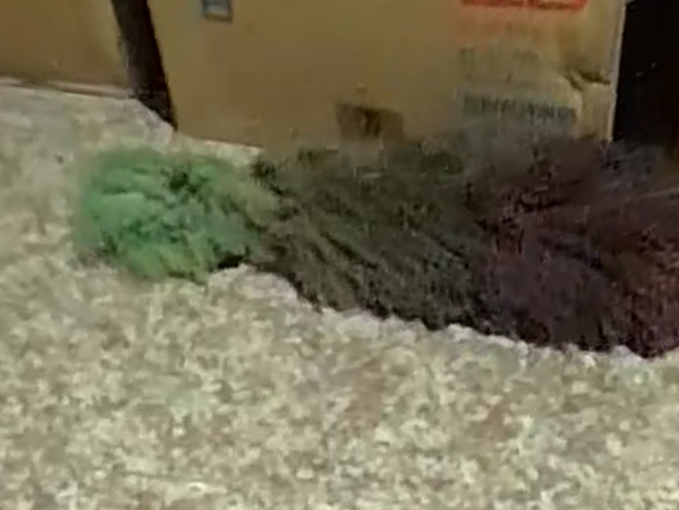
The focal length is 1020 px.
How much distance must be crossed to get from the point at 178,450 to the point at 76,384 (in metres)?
0.084

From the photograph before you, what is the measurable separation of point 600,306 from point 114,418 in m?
0.276

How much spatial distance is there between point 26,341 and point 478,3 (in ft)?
1.090

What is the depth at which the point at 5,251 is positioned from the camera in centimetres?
68.2

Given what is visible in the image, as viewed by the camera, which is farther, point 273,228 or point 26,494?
point 273,228

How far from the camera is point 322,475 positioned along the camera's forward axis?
0.518 metres

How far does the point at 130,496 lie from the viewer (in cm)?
51.8

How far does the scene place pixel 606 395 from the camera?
54.0 cm

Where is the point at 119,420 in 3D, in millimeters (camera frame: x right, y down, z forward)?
(-120, 91, 556)

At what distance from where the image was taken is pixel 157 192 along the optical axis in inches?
25.41

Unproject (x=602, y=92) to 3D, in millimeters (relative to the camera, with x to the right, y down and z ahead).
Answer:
(156, -96, 608)

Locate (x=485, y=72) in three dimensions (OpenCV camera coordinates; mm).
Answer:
(88, -109, 619)

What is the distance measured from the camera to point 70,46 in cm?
82.2

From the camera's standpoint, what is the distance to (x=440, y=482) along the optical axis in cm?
50.6

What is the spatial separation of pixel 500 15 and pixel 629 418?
0.797ft

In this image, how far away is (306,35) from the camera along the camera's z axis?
658mm

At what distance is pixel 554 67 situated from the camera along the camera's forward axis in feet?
1.984

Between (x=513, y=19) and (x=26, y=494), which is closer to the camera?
(x=26, y=494)

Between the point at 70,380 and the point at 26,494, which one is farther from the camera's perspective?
the point at 70,380

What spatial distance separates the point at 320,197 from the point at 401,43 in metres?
0.111

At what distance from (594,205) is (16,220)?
0.387 m
